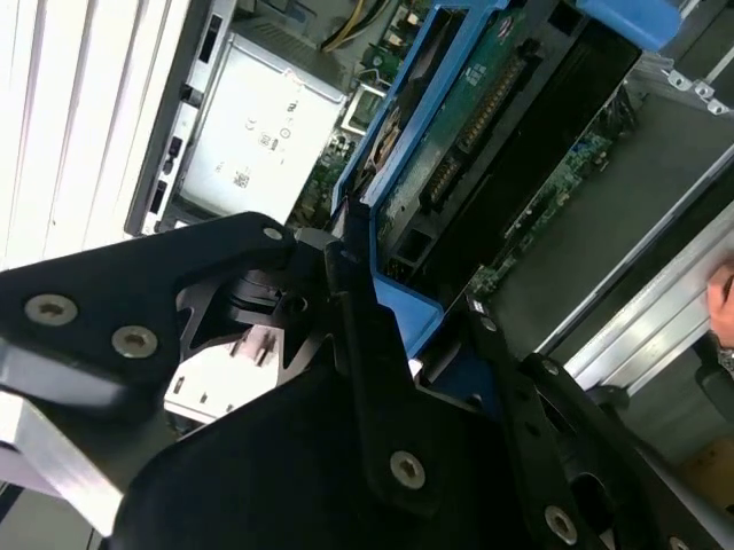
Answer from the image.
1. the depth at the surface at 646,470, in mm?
96mm
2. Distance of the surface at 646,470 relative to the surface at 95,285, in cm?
11.4cm
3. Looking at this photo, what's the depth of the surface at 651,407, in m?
1.852m
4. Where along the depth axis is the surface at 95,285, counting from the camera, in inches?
2.9in
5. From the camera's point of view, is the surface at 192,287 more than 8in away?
Nope
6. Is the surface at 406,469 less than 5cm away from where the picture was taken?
Nope
